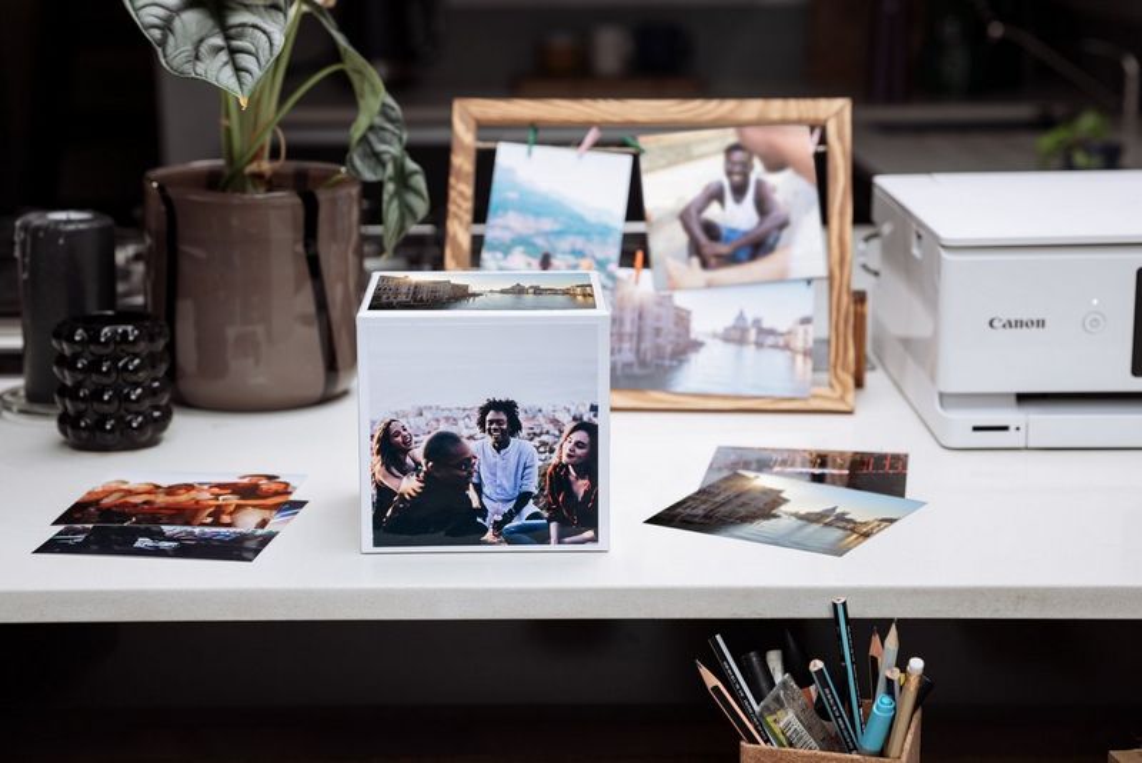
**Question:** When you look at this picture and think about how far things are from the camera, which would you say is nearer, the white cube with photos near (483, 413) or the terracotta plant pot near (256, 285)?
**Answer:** The closer one is the white cube with photos.

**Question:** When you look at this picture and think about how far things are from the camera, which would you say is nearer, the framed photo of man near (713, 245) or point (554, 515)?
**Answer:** The closer one is point (554, 515).

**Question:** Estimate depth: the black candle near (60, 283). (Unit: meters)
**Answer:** I'd estimate 1.585 meters.

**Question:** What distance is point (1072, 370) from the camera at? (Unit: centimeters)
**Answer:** Around 150.6 centimeters.

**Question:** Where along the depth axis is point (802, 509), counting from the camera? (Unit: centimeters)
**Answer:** Its depth is about 141.0 centimeters.

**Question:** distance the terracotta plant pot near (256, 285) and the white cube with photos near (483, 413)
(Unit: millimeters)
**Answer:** Just about 291 millimeters.

